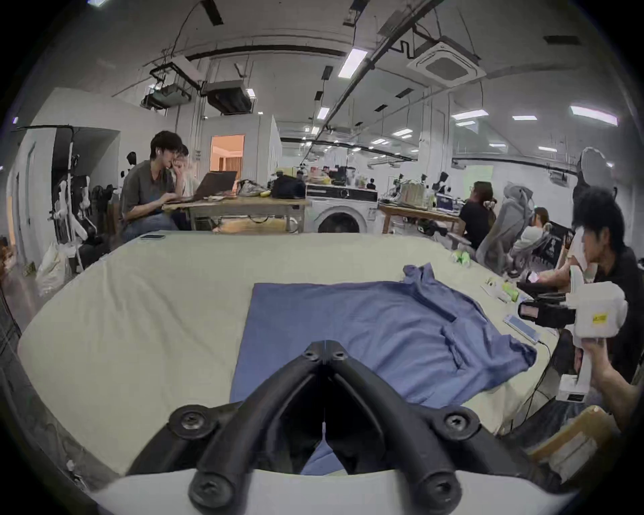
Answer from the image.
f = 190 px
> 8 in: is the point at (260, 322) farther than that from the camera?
yep
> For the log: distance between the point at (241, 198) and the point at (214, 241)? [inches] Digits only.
18.4
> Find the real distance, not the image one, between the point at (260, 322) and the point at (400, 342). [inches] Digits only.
11.5
